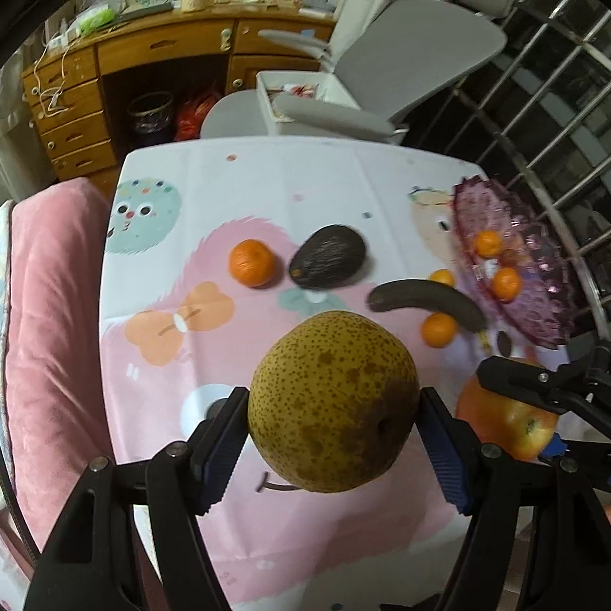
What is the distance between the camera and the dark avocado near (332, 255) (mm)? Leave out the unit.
259

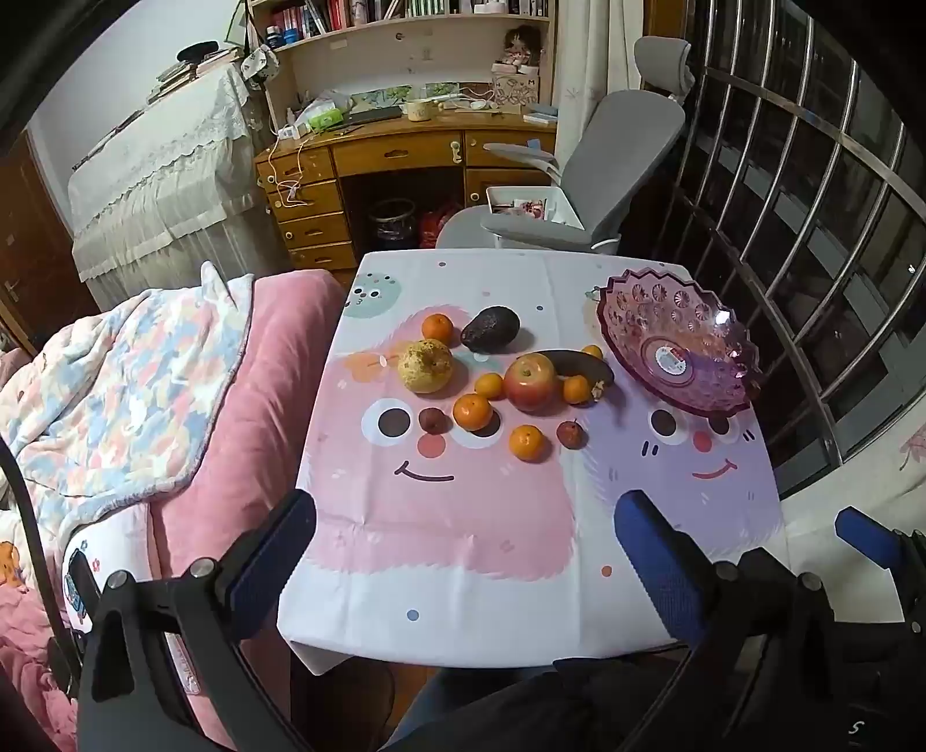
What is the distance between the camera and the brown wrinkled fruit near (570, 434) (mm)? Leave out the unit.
399

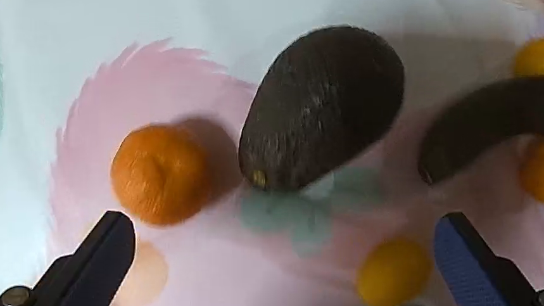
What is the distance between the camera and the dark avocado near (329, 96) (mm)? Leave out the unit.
144

